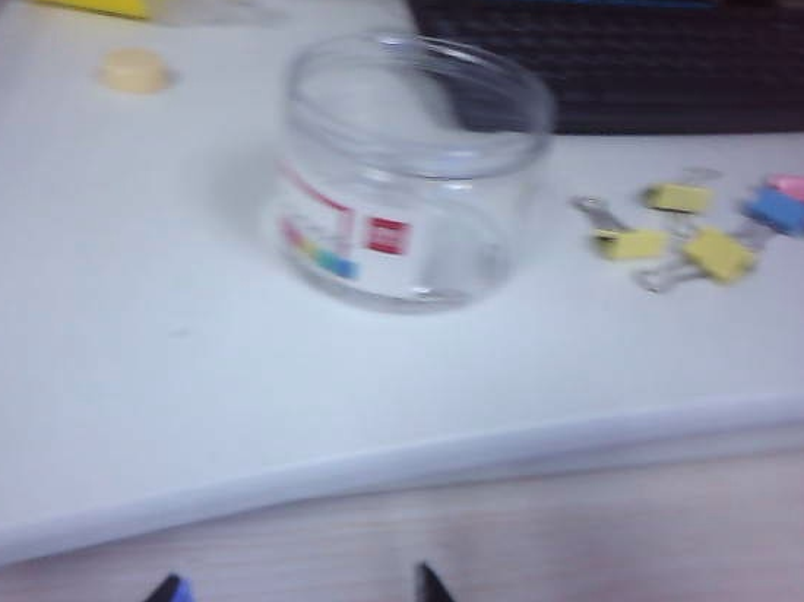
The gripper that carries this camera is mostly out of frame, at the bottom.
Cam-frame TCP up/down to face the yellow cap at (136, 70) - up
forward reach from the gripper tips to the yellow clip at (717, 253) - 20 cm
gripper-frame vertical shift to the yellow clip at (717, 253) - down: 3 cm
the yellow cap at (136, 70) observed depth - 35 cm
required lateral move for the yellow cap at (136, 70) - left
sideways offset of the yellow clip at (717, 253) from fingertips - right: 16 cm
